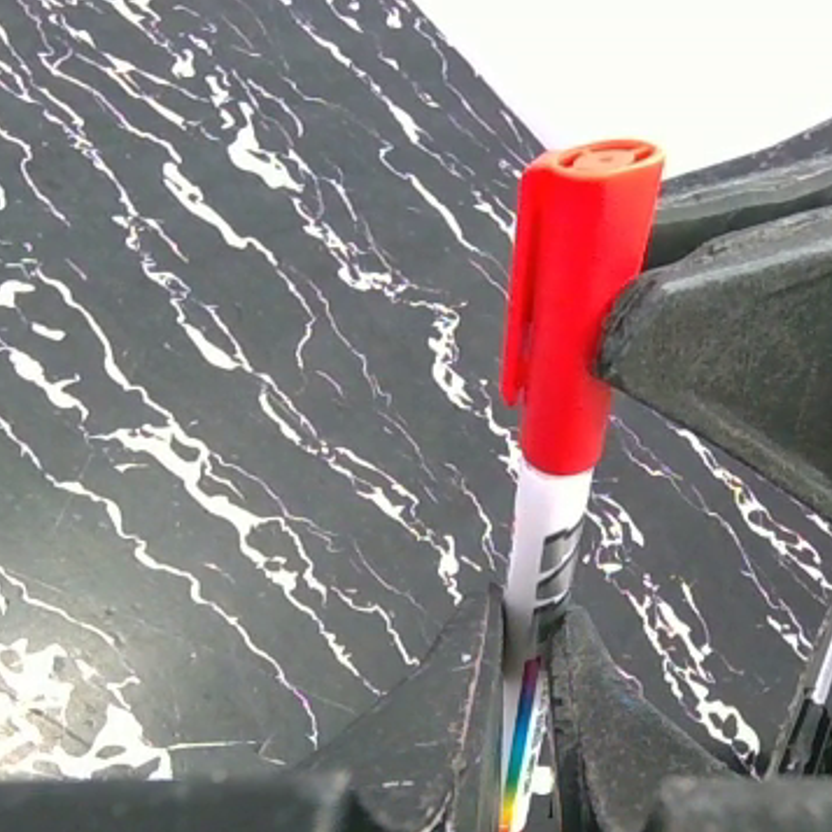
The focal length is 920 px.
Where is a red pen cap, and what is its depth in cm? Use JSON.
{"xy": [588, 199], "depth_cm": 9.5}
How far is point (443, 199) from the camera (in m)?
0.544
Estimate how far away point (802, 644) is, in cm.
55.2
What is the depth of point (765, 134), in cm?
61.9
